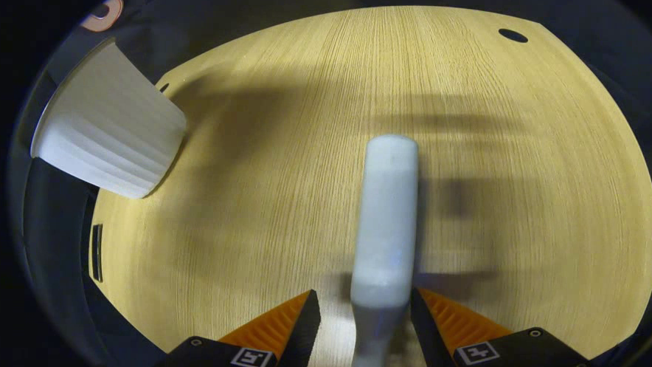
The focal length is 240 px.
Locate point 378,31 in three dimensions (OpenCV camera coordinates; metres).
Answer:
(0.071, -0.270, 0.289)

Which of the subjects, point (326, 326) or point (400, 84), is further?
point (400, 84)

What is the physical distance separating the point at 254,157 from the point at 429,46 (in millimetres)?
274

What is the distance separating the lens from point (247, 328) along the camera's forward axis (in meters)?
0.095

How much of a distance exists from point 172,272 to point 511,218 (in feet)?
1.200

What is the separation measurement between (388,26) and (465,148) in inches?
10.72

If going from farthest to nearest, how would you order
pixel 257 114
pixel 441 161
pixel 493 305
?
pixel 257 114 > pixel 441 161 > pixel 493 305

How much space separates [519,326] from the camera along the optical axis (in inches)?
4.14

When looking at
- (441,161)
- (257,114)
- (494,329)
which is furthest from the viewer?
(257,114)

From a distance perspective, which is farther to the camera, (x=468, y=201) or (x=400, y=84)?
(x=400, y=84)

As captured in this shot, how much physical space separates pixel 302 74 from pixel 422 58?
157 millimetres

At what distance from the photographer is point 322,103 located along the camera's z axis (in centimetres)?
24.8

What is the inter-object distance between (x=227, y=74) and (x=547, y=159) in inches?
19.21

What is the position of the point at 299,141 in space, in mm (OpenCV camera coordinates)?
(-28, -48, 236)

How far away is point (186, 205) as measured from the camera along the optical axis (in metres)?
0.260

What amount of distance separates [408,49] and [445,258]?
0.935 ft

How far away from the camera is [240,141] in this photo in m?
0.267

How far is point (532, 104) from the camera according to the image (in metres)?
0.169

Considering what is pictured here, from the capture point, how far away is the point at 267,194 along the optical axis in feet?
0.734

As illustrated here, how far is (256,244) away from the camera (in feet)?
0.680

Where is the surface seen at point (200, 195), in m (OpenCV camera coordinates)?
(-0.151, 0.014, 0.256)

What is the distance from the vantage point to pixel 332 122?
0.762 ft
